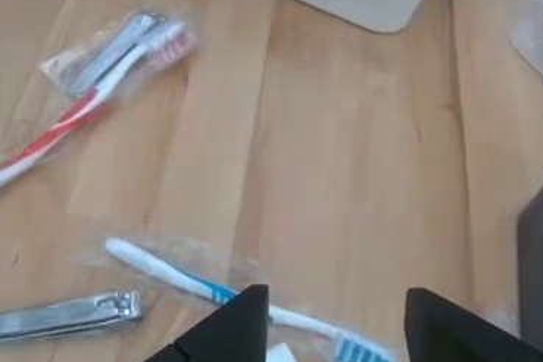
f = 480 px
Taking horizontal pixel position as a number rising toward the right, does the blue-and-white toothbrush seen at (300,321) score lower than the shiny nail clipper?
no

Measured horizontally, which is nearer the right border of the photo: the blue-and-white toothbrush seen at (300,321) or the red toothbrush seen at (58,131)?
the blue-and-white toothbrush

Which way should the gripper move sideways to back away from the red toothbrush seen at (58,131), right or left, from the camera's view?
right

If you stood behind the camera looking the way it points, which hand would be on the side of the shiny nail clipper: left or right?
left

